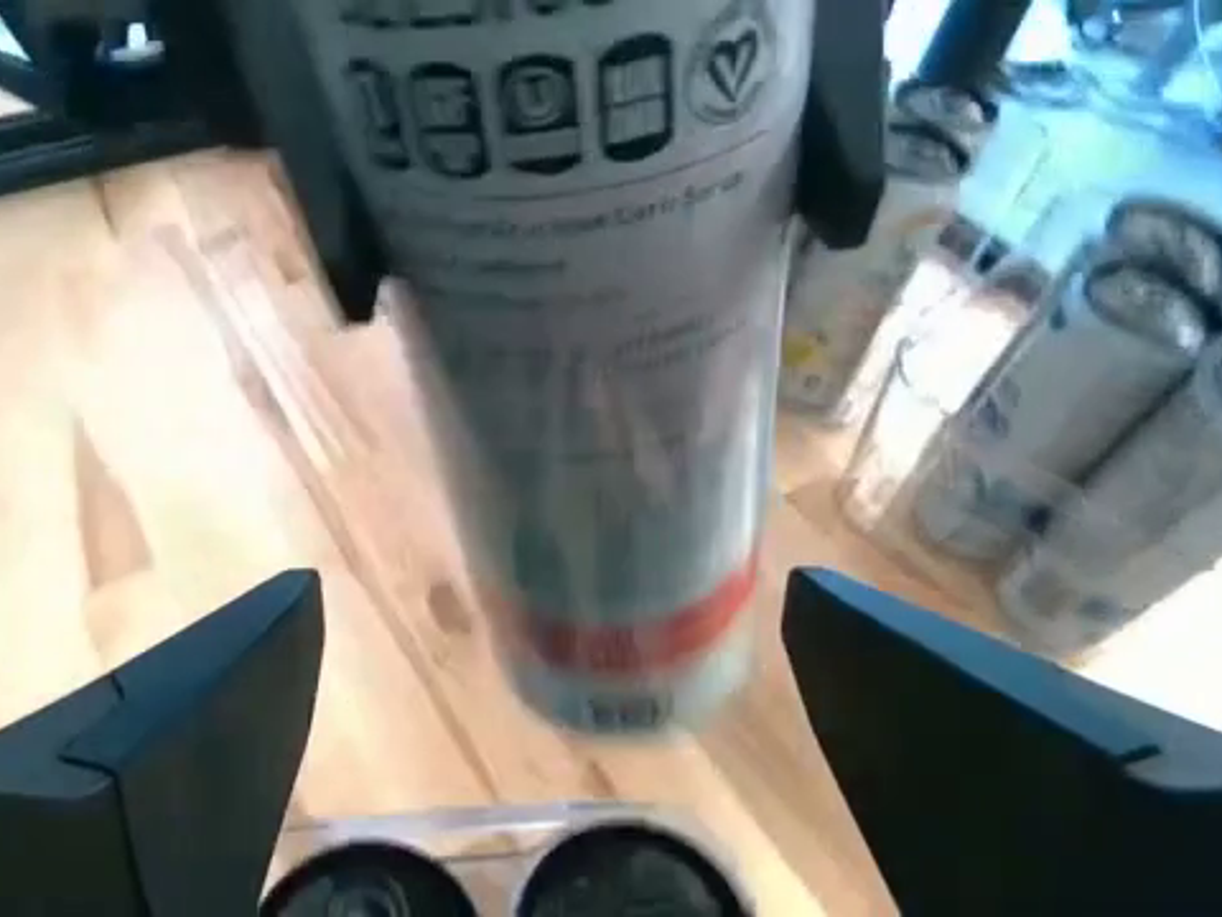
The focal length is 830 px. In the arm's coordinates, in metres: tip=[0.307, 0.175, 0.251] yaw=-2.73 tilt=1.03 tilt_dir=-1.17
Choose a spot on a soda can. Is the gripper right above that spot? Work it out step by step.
Soda can: pixel (846, 284)
Where the gripper would land: (524, 825)
Offset right in the picture ≈ 0.179 m
Offset up in the picture ≈ 0.287 m
Picture right, in the arm's axes = (cos(yaw), sin(yaw)) = (cos(-2.73), sin(-2.73)) = (-0.916, -0.400)
Picture up, in the arm's axes = (-sin(yaw), cos(yaw)) = (0.400, -0.916)
Move = offset right · picture right + offset up · picture up = 0.179 · (-0.916, -0.400) + 0.287 · (0.400, -0.916) = (-0.049, -0.334) m
New position = tip + move = (0.307, 0.175) + (-0.049, -0.334) = (0.258, -0.159) m
Distance to move = √((-0.049)² + (-0.334)²) = 0.338 m
Lined up (within 0.02 m)? 0.338 ≥ 0.02, so no
